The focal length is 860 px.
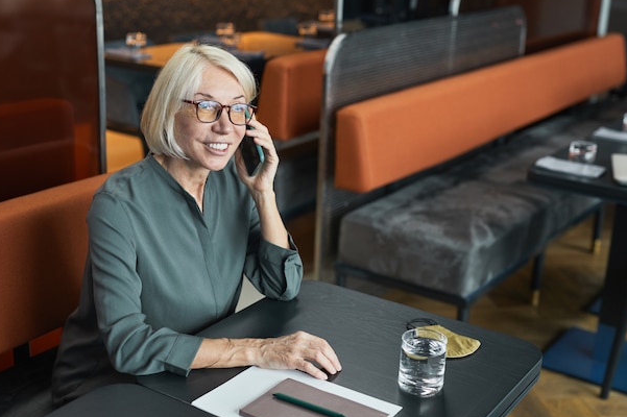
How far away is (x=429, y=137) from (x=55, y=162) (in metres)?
1.83

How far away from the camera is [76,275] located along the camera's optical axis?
240 cm

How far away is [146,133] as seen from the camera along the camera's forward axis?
6.61 feet

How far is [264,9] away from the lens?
666 centimetres

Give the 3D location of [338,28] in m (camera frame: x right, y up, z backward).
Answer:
(0.16, 1.14, -5.48)

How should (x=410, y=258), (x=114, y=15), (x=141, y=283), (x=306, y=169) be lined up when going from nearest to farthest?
1. (x=141, y=283)
2. (x=410, y=258)
3. (x=306, y=169)
4. (x=114, y=15)

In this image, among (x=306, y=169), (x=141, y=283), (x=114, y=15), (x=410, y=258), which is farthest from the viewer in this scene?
(x=114, y=15)

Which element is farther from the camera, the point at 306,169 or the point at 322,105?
the point at 306,169

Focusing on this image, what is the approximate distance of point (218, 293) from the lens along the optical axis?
2.10m

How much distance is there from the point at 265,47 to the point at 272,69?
1.36 meters

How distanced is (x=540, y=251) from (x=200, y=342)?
2584 millimetres

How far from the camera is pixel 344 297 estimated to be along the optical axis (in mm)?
2150

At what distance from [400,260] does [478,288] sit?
32 centimetres

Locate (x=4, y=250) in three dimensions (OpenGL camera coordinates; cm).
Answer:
(-79, -11, -220)

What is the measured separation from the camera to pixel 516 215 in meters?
3.68

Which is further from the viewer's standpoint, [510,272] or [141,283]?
[510,272]

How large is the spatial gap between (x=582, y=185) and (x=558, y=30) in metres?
3.19

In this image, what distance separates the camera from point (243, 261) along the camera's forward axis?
86.7 inches

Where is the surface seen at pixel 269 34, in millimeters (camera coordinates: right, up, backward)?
(-313, 1240, -6175)

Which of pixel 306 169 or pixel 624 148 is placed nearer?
pixel 624 148

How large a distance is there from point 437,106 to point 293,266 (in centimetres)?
203

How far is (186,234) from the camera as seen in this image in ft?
6.65

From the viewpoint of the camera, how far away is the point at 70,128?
273 cm
